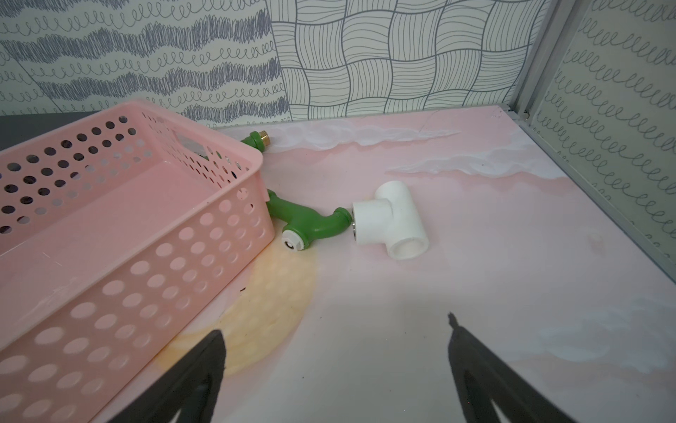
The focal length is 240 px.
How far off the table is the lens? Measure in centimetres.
18.7 cm

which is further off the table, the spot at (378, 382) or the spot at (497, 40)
The spot at (497, 40)

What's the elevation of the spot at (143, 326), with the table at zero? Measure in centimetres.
3.1 cm

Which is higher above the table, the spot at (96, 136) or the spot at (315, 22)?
The spot at (315, 22)

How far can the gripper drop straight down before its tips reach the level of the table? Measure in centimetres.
8.4 cm

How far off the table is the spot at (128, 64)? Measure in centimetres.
9.7 cm

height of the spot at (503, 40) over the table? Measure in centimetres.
7.6 cm

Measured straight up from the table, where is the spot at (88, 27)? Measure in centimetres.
14.7 cm

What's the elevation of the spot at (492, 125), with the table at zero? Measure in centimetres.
0.0 cm

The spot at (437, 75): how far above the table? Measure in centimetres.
3.7 cm

